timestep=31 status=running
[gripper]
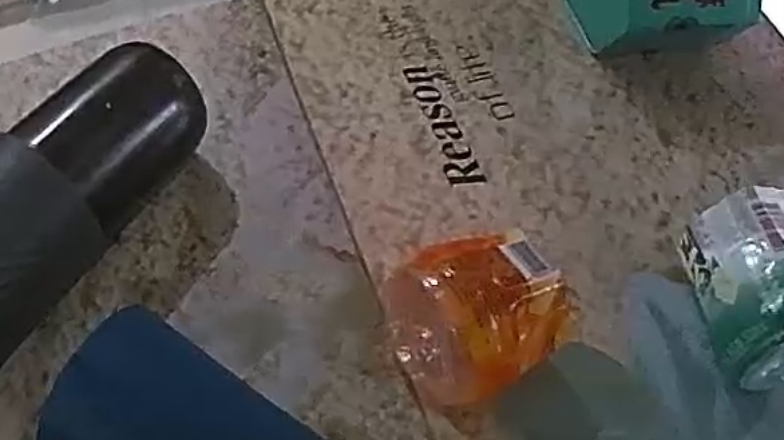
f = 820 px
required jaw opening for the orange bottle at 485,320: 7.4 cm.
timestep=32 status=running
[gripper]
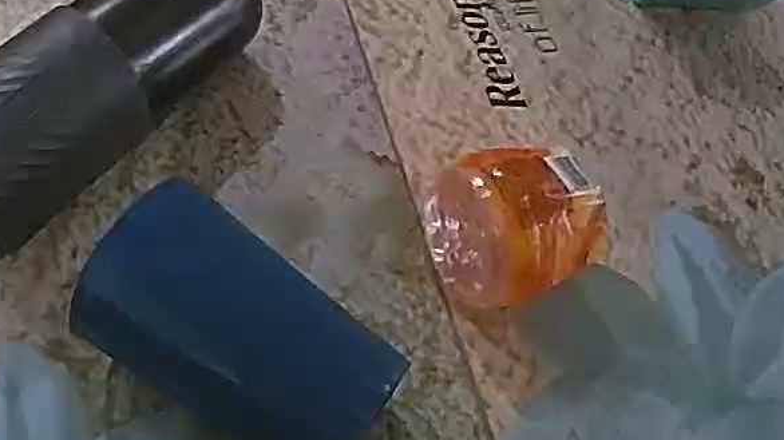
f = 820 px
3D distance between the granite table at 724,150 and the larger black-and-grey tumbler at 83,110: 33.0 cm.
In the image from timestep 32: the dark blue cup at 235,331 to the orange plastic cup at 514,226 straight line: 11.3 cm.
